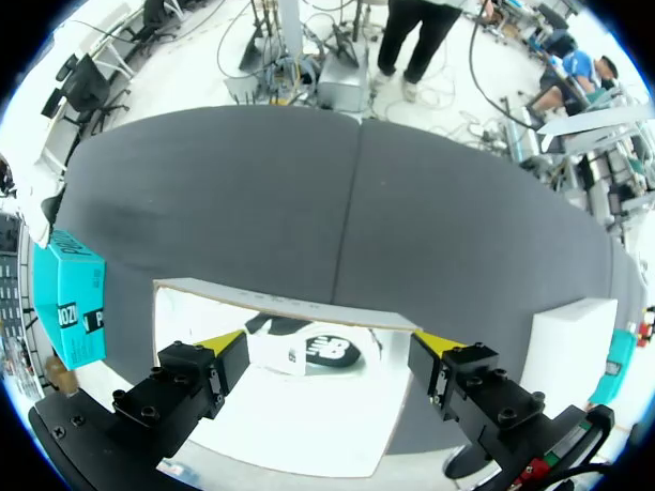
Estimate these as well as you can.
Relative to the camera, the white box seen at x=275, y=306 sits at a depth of 0.278m.
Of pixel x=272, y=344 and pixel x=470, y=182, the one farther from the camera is pixel x=470, y=182.
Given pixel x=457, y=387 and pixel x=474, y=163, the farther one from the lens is pixel x=474, y=163.
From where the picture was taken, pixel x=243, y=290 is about 0.351m away.
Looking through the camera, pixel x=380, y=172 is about 0.373m away.
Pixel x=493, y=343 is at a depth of 0.337m.
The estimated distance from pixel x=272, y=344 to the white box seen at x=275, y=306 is 0.051m.
